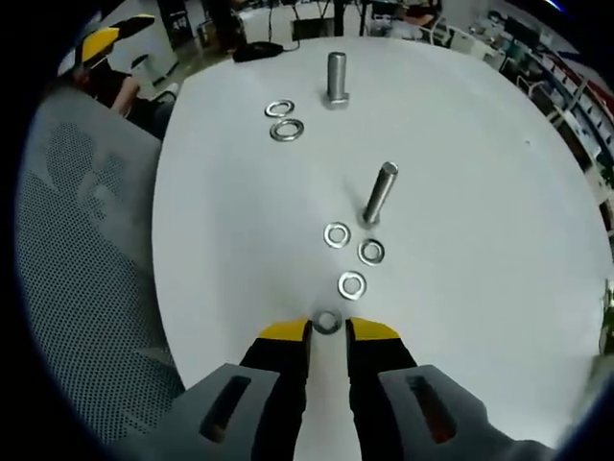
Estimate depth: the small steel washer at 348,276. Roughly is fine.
About 13 cm
